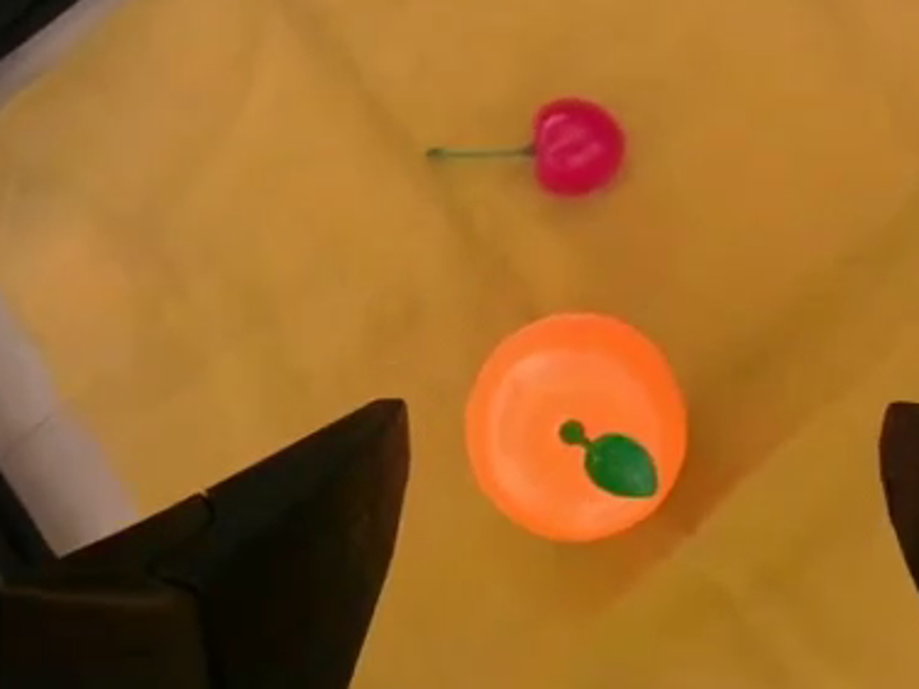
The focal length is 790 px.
- the orange at (575,401) offset from the jaw tips along pointing direction: 0.060 m
- the orange at (575,401) offset from gripper (L/R): 0.006 m to the left
